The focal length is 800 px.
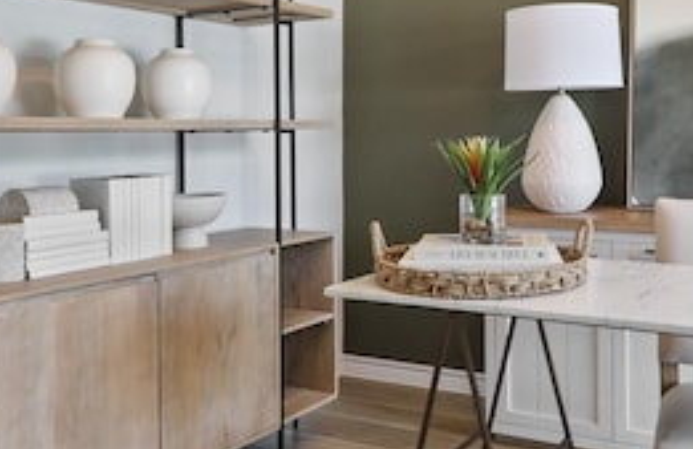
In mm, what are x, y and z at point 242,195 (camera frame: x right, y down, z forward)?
(-387, -127, 3313)

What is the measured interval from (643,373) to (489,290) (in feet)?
4.52

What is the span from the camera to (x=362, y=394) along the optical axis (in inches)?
142

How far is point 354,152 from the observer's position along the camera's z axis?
3.77 m

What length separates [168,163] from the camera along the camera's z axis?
299cm

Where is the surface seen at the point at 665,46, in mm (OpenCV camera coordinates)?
(1189, -660, 2802)

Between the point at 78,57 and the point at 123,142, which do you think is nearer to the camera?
the point at 78,57

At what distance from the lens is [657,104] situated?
9.30 feet

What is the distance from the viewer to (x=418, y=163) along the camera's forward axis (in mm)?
3578

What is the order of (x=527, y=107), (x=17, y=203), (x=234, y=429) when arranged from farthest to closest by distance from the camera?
(x=527, y=107), (x=234, y=429), (x=17, y=203)

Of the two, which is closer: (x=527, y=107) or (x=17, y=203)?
(x=17, y=203)

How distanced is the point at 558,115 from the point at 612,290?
51.7 inches

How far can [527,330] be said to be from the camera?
114 inches

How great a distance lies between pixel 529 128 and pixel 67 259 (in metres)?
1.78

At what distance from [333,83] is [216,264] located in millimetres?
1349

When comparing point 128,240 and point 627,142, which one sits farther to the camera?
point 627,142

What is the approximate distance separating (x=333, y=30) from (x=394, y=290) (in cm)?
228

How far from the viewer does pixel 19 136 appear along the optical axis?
101 inches

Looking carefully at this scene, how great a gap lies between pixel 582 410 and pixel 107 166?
5.90ft

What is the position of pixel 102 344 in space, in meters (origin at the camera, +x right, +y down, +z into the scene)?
(-0.61, 0.30, 2.31)

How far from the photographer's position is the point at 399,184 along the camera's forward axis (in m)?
3.64

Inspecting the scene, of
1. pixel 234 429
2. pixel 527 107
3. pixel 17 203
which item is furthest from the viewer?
pixel 527 107

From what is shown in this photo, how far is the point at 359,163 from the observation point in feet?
12.3
